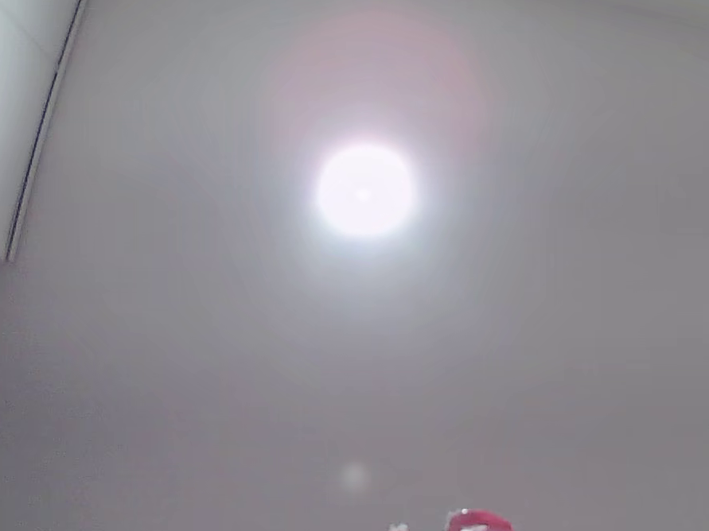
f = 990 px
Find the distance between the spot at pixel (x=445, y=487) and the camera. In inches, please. 31.4 inches.
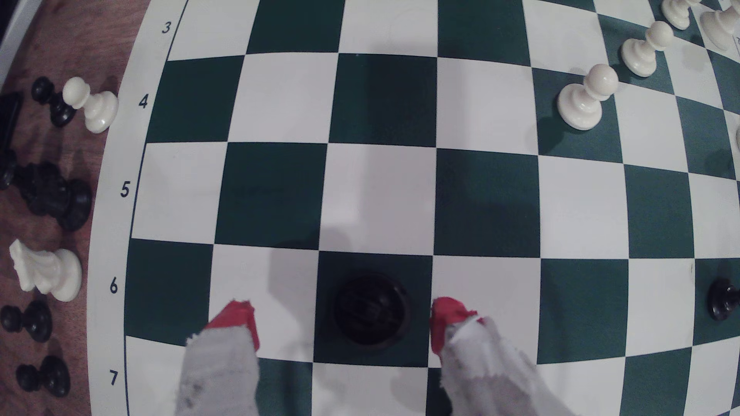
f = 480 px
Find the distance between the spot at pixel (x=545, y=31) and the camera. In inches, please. 6.7 inches.
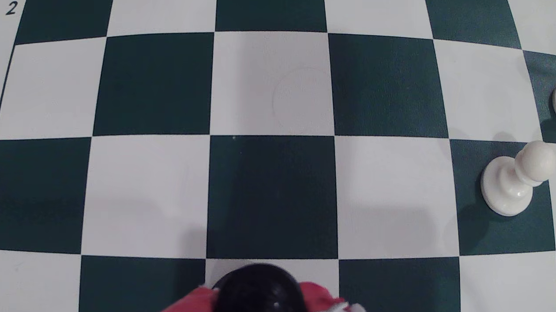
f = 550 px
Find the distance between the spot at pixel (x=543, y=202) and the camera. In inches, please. 6.1 inches.
